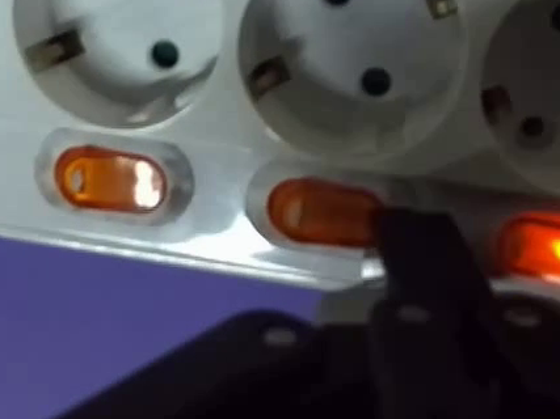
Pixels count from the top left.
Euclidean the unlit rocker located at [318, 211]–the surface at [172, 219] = 29 mm.
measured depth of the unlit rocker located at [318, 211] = 185 mm.
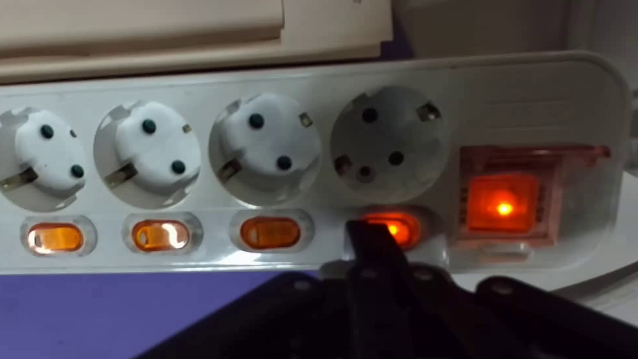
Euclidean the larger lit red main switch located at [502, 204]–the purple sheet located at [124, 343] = 191 mm.
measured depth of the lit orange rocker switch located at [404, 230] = 178 mm.
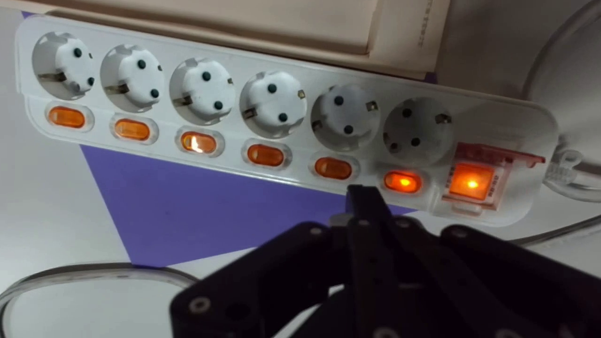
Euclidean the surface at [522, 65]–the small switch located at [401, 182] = 113 mm.
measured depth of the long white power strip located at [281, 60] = 199 mm.
